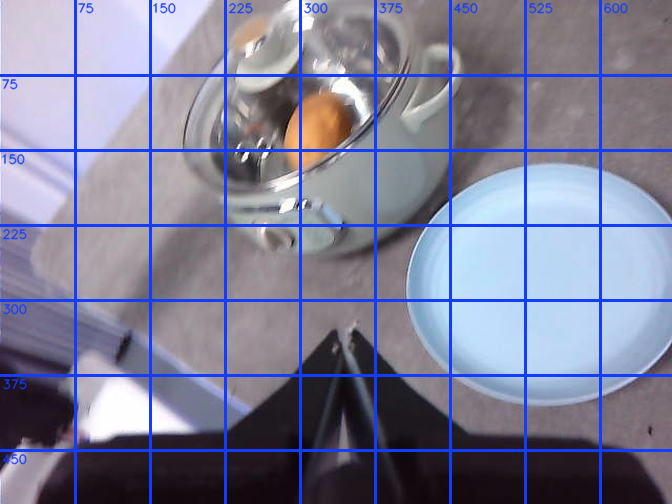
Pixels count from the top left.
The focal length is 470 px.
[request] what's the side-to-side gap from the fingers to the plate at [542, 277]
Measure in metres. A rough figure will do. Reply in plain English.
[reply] Approximately 0.16 m to the right.
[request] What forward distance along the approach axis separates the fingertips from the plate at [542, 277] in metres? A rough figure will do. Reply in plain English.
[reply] Still 0.23 m.
